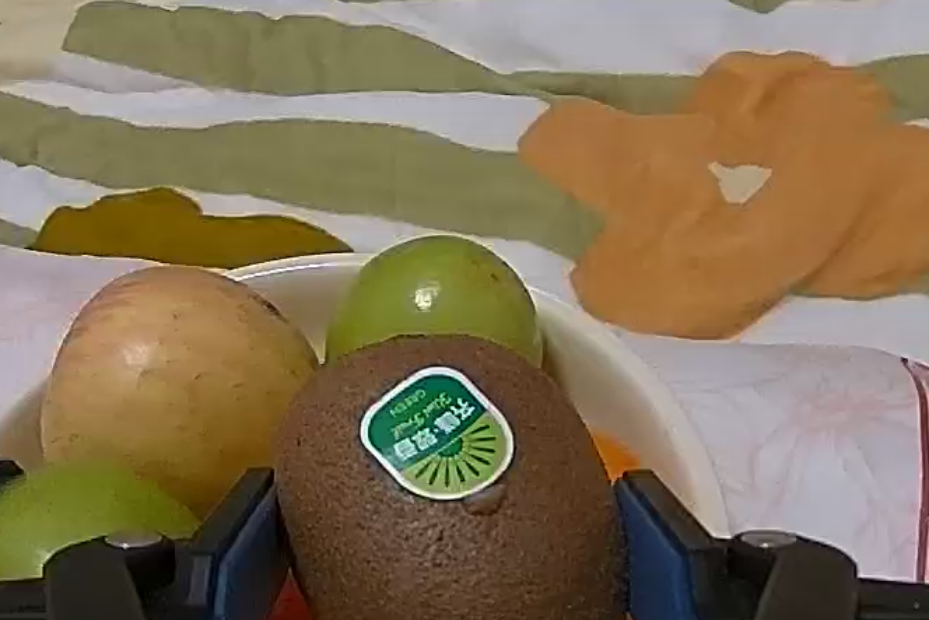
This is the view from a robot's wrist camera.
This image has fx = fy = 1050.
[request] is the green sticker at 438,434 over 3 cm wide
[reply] Nope
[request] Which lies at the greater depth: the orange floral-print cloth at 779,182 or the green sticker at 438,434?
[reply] The orange floral-print cloth
